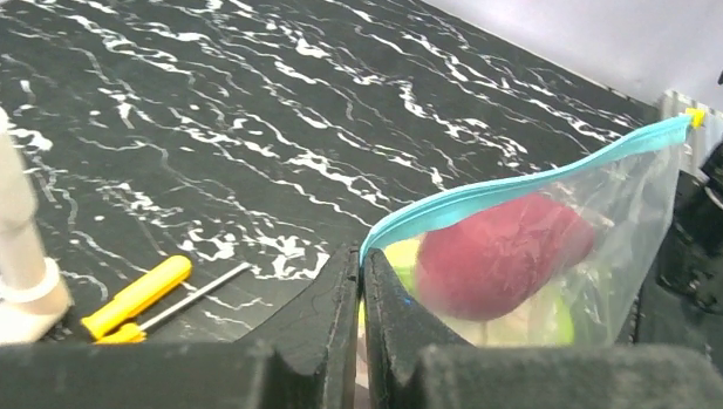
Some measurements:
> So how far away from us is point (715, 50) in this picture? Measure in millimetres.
The camera is 681 millimetres from point (715, 50).
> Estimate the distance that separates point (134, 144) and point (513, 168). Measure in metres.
About 0.388 metres apart.
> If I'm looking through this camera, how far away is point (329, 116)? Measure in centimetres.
About 54.5 centimetres.
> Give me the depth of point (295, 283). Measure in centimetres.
About 40.9 centimetres from the camera.
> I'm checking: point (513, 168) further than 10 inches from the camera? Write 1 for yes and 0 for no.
1
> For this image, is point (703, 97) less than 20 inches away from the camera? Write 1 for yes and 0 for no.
0
